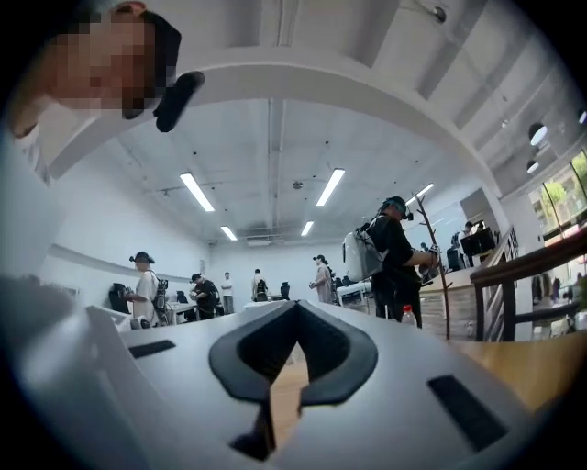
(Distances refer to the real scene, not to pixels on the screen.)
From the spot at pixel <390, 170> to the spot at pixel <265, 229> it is five hundred sixteen centimetres.
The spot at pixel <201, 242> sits five hundred ten centimetres from the camera.
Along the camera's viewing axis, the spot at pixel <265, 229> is five hundred ninety-eight centimetres out.
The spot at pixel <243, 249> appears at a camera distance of six hundred four centimetres.
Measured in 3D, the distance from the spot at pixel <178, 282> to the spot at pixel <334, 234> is six hundred sixty-eight centimetres.
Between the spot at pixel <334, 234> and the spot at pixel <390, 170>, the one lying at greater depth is the spot at pixel <334, 234>.
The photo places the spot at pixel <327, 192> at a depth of two hundred ninety-one centimetres.
